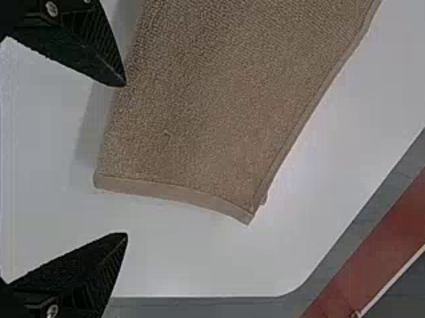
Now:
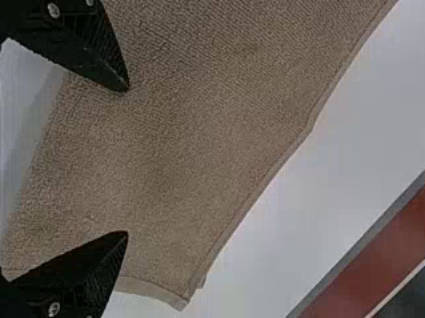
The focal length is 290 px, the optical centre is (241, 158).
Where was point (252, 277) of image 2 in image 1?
[350, 130]
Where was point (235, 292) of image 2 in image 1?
[333, 148]
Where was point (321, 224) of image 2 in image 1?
[421, 59]
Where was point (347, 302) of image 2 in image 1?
[402, 234]
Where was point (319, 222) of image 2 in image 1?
[418, 57]
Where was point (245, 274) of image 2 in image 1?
[344, 126]
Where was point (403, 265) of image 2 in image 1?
out of view
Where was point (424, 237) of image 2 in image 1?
out of view
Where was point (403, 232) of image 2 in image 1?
out of view
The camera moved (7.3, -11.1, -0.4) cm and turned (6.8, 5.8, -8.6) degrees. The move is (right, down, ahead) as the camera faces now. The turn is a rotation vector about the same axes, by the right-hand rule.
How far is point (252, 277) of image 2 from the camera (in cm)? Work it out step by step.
In image 1: (350, 130)
Lens distortion: small
Without the rotation = (350, 130) rotated by (-6.8, -5.8, 8.6) degrees = (318, 179)
Shift in y = 179 − 277 = -98 px
Pixels from centre = 179 − 158 = 21 px
Depth = (focal length × move down − pixels from centre × move ahead) ÷ shift = (290 × (-11.1) − 21 × (-0.4)) ÷ (-98) = (-3219 − (-8.4)) ÷ (-98) = -3210.6 ÷ (-98) = 32.8 cm
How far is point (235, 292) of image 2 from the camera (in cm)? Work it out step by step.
In image 1: (333, 148)
Lens distortion: small
Without the rotation = (333, 148) rotated by (-6.8, -5.8, 8.6) degrees = (300, 194)
Shift in y = 194 − 292 = -98 px
Pixels from centre = 194 − 158 = 36 px
Depth = (focal length × move down − pixels from centre × move ahead) ÷ shift = (290 × (-11.1) − 36 × (-0.4)) ÷ (-98) = (-3219 − (-14.4)) ÷ (-98) = -3204.6 ÷ (-98) = 32.7 cm
